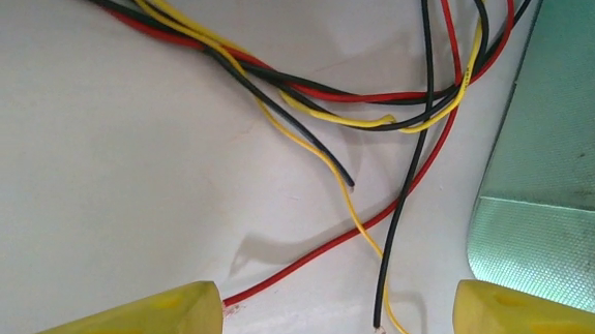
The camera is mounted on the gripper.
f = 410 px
need to line the fingers up with the mint-green fabric pouch, which way, left or right?
For the mint-green fabric pouch, it's right.
What's the depth to the mint-green fabric pouch? A rough figure will do.
Its depth is about 17 cm.
